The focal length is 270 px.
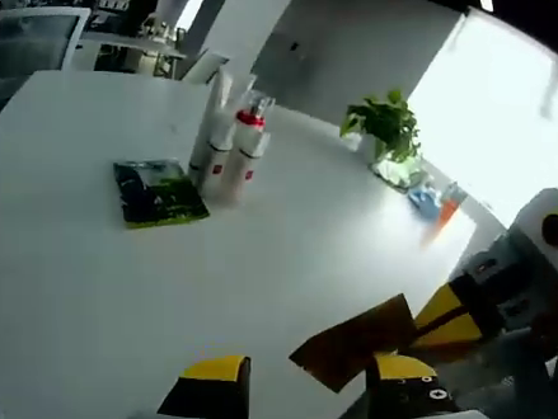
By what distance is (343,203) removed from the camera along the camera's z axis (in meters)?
0.623

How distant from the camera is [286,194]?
0.523 metres

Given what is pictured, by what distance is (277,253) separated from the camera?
0.360m

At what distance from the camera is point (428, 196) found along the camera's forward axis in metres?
0.954

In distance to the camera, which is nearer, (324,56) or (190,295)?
(190,295)

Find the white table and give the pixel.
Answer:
[65,285]

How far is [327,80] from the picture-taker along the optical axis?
2.833 meters

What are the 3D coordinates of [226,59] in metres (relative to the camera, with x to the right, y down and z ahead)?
(-0.399, -1.081, 1.700)

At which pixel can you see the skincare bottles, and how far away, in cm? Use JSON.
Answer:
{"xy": [228, 139], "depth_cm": 35.1}

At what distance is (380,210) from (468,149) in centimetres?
199.0

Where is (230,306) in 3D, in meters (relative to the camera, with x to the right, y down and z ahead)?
(-0.050, 0.096, 0.256)

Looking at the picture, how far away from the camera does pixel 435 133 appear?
85.77 inches

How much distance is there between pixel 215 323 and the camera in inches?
9.13

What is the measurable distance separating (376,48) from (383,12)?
0.541 m

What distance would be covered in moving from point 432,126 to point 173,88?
2286 mm

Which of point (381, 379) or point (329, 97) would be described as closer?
point (381, 379)

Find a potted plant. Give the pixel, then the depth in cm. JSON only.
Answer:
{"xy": [384, 132], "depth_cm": 109.8}

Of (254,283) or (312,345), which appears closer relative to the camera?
(312,345)

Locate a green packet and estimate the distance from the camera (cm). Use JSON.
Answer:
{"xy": [158, 192], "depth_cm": 34.8}

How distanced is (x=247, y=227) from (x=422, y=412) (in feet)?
1.113

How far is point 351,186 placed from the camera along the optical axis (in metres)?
0.772

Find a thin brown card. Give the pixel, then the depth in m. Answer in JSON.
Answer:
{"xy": [355, 339], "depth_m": 0.120}
